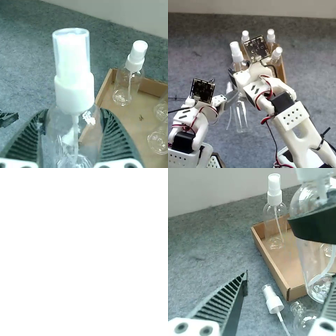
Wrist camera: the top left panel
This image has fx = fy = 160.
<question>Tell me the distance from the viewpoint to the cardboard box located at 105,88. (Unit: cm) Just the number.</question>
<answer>29.5</answer>
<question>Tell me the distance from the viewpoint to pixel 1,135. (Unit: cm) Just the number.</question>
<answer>28.2</answer>
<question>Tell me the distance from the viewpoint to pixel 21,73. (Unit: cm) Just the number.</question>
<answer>35.7</answer>
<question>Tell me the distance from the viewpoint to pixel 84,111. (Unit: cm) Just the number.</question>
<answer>9.8</answer>
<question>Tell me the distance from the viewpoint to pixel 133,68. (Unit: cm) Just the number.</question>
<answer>21.7</answer>
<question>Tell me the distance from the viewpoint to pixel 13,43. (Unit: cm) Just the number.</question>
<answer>41.4</answer>
